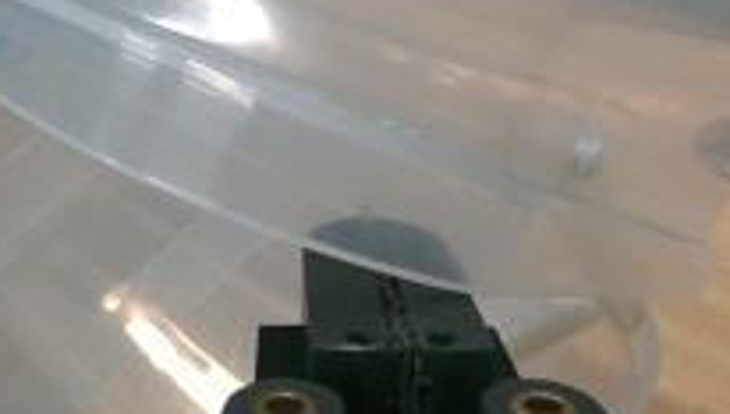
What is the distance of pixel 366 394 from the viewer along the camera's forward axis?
80mm

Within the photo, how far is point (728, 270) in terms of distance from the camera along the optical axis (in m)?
0.346

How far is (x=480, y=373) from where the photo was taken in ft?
0.264

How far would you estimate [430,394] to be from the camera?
0.080 meters

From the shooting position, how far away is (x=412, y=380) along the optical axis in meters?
0.080

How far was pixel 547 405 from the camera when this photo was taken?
7.5cm
